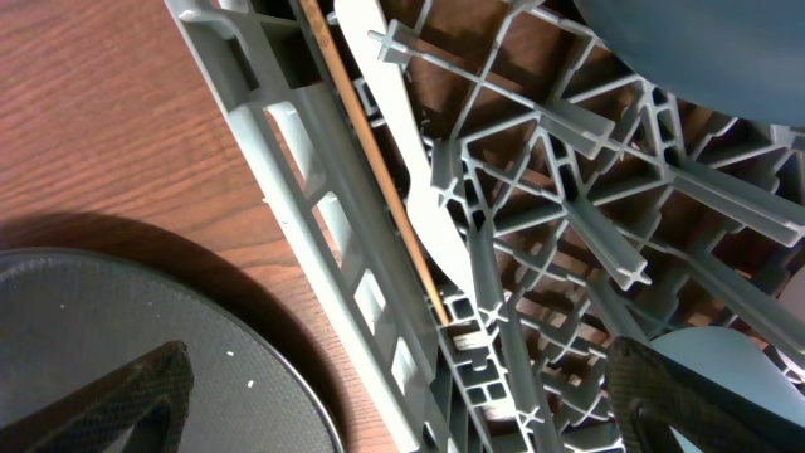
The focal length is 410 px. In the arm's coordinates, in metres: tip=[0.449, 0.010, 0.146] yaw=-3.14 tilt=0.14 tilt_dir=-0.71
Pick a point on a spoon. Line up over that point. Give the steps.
Spoon: at (429, 212)
Where the gripper would land: (425, 212)
Offset right in the image ≈ 0.002 m
Offset up in the image ≈ 0.000 m
Image right, in the arm's axes = (cos(yaw), sin(yaw)) = (cos(-3.14), sin(-3.14)) = (-1.000, -0.002)
Image up, in the arm's axes = (-sin(yaw), cos(yaw)) = (0.002, -1.000)
Move = offset right × image right + offset up × image up = 0.002 × (-1.000, -0.002) + 0.000 × (0.002, -1.000) = (-0.002, 0.000) m
Goal = tip + move = (0.449, 0.010) + (-0.002, 0.000) = (0.447, 0.010) m
Length of the move = √((-0.002)² + 0.000²) = 0.002 m
Already lined up (within 0.02 m)? 0.002 < 0.02, so yes
